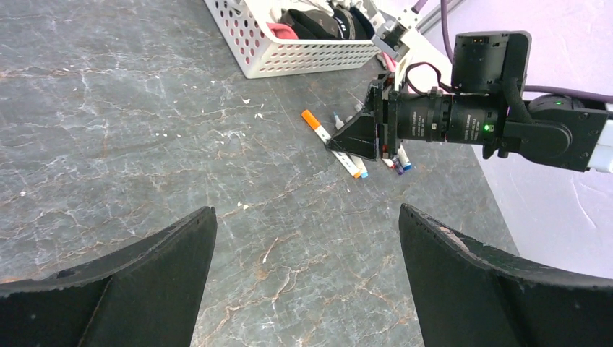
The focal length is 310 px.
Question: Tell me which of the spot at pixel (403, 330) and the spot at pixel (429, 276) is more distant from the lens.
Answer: spot at pixel (403, 330)

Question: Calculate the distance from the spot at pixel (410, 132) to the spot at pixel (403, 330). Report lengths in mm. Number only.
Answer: 250

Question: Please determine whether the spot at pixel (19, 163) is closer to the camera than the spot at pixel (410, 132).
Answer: yes

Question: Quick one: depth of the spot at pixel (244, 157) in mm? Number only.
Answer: 363

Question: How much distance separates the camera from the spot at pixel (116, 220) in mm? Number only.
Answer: 263

